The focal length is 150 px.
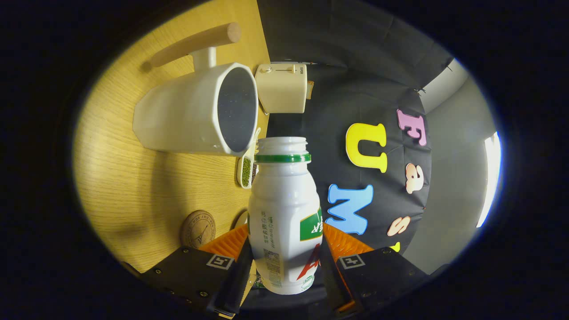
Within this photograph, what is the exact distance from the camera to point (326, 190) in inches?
28.38

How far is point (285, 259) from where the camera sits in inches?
3.29

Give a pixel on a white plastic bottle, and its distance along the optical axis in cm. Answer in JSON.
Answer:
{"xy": [284, 213], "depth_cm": 8.4}

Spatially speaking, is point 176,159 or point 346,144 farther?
point 346,144

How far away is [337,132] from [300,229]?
747mm

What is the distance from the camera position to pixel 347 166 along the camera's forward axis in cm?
72.4

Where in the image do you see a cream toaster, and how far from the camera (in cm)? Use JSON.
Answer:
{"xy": [282, 88], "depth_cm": 37.3}

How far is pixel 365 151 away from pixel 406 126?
1.478ft

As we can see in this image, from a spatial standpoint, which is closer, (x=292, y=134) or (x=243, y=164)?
(x=243, y=164)

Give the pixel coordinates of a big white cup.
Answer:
(195, 111)

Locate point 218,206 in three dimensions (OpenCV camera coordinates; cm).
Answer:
(-13.8, 9.3, 25.9)

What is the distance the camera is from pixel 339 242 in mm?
95

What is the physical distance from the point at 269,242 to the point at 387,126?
967 mm

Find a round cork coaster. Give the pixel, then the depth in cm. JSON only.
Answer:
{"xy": [198, 229], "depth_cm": 17.5}

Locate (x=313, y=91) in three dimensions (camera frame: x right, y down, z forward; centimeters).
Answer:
(15.4, -51.4, 76.1)

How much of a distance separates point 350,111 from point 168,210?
2.980ft

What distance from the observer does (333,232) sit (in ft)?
0.36

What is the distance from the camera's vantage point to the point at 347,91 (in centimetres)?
75.0

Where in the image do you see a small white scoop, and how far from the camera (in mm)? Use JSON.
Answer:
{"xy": [246, 171], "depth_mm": 355}

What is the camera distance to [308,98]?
1.690 feet

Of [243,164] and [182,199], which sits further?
[243,164]

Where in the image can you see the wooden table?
[129,178]

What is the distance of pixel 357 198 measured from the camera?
0.70 m
